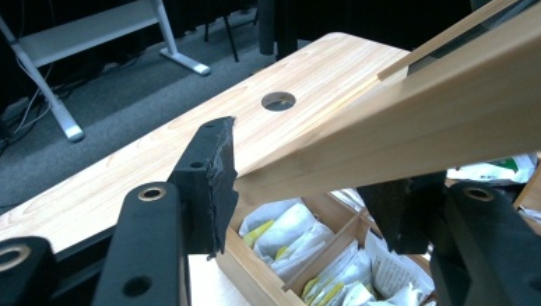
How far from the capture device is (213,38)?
7.303 ft

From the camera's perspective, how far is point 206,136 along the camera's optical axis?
9.7 cm

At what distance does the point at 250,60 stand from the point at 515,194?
1.84 metres

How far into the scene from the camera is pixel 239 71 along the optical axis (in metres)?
1.83

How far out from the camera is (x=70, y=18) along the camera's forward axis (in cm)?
167.5

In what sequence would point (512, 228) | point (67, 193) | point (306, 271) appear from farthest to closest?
1. point (67, 193)
2. point (306, 271)
3. point (512, 228)

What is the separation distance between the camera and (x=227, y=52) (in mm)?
2034

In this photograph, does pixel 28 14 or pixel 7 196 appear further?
pixel 28 14

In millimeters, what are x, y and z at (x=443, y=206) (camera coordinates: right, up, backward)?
(44, -13, -76)

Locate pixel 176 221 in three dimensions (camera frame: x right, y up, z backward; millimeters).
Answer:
(-20, -15, -65)

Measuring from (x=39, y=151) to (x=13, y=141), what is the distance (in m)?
0.21

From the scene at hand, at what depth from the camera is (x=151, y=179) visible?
0.35 metres

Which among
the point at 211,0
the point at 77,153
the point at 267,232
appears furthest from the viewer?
the point at 211,0

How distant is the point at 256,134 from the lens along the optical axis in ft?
1.28

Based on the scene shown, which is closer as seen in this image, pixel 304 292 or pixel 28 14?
pixel 304 292

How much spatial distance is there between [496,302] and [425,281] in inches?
5.65

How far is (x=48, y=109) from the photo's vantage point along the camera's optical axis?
1687 millimetres

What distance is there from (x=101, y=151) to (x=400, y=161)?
157.0 cm

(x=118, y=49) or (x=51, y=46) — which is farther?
(x=118, y=49)

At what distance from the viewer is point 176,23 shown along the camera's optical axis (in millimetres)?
2169

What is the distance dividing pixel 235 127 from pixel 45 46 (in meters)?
1.67

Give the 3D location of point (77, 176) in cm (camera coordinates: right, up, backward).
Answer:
(-22.9, -2.8, -36.0)

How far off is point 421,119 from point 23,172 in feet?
5.65
